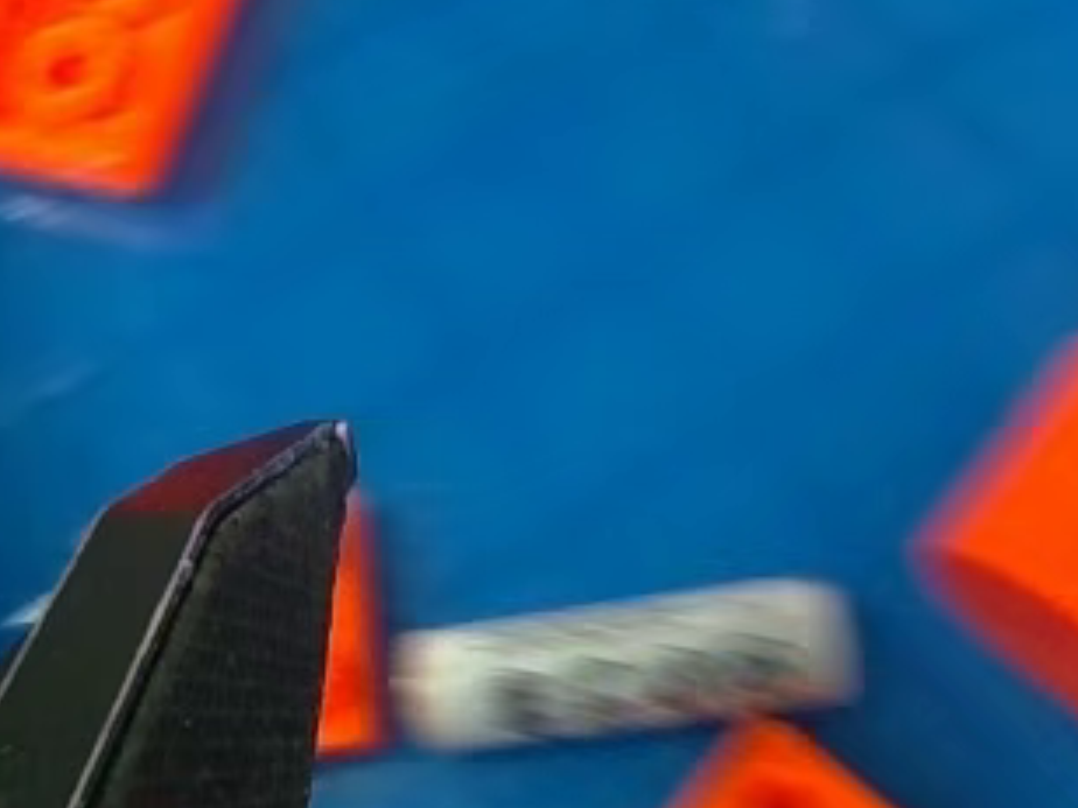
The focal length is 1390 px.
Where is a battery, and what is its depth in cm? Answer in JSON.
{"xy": [621, 659], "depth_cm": 14.1}
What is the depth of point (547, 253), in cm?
17.5
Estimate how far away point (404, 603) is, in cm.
15.6
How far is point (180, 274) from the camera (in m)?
0.18
